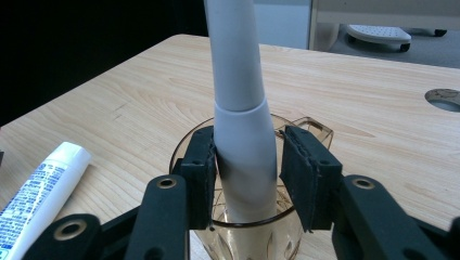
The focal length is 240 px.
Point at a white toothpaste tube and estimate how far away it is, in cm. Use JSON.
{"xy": [29, 213], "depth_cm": 20.4}
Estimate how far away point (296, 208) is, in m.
0.08
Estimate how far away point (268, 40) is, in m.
1.44
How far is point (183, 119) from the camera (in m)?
0.32
